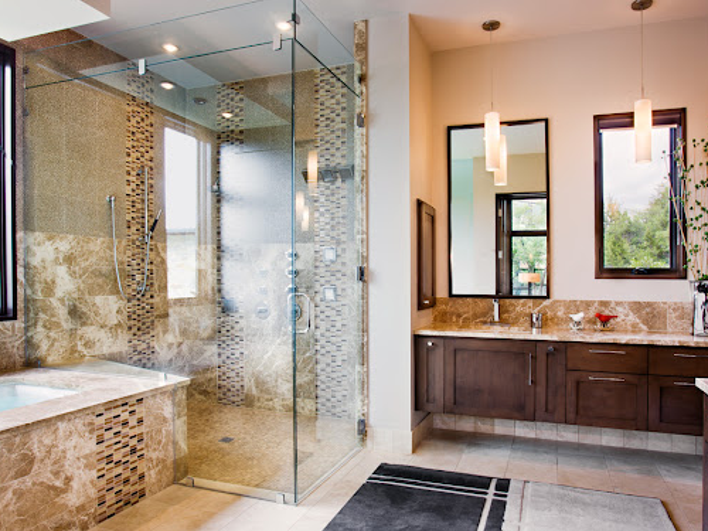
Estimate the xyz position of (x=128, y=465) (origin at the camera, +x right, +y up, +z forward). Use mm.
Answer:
(-1145, -1020, 2566)

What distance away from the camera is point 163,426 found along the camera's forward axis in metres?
2.76

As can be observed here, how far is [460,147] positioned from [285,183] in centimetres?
169

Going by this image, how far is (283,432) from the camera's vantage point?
8.95ft

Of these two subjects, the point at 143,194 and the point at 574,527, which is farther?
the point at 143,194

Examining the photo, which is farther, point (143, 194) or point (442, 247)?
point (442, 247)

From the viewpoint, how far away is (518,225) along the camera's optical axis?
3.63m

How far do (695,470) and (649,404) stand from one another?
1.73ft

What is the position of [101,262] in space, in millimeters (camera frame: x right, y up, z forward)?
(-1525, 15, 3090)

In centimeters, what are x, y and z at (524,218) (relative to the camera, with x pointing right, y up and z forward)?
(129, 35, 362)

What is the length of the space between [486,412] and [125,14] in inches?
141

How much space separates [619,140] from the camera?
3421mm

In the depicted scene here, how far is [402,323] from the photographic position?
3.30 metres

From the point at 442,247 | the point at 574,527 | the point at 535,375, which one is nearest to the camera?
the point at 574,527

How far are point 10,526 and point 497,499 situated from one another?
7.26 feet

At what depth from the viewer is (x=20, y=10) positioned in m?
2.26

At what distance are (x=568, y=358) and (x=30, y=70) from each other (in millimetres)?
3816

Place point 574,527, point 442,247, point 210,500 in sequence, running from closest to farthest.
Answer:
1. point 574,527
2. point 210,500
3. point 442,247

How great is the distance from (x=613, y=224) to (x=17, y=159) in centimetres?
392

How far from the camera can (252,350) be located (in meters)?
2.81

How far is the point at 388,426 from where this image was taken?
3321 mm

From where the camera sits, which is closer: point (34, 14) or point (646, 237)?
point (34, 14)

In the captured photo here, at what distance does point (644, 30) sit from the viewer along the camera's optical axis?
3.36m
